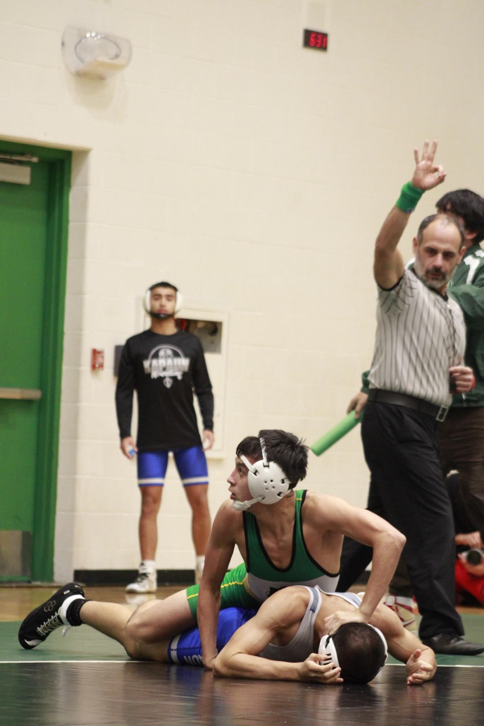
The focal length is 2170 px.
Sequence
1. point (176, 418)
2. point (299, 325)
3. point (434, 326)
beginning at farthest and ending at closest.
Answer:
1. point (299, 325)
2. point (176, 418)
3. point (434, 326)

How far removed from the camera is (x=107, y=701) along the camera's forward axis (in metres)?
5.69

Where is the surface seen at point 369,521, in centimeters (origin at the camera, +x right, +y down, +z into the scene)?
(40, 50, 676)

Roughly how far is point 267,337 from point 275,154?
1.30 m

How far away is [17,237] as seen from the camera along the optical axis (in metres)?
13.8

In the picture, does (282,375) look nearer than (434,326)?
No

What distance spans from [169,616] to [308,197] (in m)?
8.56

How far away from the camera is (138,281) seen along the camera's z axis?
560 inches

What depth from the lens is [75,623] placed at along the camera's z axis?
26.1 ft

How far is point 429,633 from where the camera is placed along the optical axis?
833cm

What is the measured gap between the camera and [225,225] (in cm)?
1495

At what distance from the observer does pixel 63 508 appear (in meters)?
13.8

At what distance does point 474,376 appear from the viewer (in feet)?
30.9

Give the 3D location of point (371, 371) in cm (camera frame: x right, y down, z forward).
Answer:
(52, 3, 866)

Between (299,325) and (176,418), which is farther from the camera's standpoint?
(299,325)

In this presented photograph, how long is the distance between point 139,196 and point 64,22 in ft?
4.30

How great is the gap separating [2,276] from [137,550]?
2.02 metres

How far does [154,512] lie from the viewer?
13.0 meters

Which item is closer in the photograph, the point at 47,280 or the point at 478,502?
the point at 478,502

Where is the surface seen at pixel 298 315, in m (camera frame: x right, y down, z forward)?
(0.41, -0.34, 15.58)

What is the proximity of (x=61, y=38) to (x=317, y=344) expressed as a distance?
3344mm

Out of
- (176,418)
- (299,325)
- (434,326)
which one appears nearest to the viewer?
(434,326)

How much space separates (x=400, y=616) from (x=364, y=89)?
7.34m
